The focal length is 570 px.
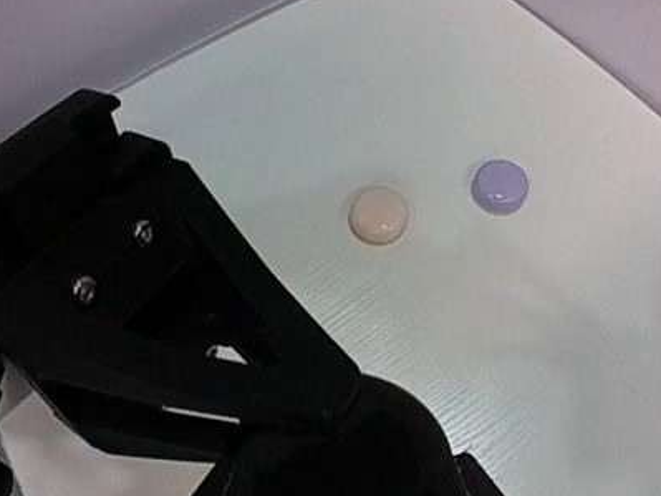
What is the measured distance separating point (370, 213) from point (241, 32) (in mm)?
294

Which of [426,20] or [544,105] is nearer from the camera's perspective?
[544,105]

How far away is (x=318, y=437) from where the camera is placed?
0.353 feet

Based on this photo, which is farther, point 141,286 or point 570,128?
point 570,128

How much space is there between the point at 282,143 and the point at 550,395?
0.331 m

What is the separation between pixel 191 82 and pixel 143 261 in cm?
50.1

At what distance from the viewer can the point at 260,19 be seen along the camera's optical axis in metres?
0.625

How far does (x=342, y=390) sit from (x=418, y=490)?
0.025m

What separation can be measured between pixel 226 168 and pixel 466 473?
0.471 meters

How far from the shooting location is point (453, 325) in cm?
43.8

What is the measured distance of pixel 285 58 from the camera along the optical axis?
1.935 ft

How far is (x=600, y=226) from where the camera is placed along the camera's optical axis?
0.464 m

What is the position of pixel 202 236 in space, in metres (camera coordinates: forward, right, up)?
(0.132, -0.030, 0.003)

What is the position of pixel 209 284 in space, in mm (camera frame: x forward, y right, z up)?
(142, -31, -9)

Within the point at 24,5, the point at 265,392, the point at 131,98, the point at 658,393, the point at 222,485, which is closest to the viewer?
the point at 222,485

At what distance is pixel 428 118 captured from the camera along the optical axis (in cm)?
53.4

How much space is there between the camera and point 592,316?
1.405 ft

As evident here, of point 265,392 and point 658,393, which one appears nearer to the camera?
point 265,392

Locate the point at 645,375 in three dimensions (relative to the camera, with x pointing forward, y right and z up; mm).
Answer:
(400, 251, -108)

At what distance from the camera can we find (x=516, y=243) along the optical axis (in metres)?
0.466

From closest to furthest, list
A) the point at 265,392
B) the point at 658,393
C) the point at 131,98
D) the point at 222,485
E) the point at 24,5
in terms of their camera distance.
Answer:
the point at 222,485
the point at 265,392
the point at 658,393
the point at 24,5
the point at 131,98

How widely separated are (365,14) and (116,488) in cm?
55.0

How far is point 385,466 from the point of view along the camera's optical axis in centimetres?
10.2
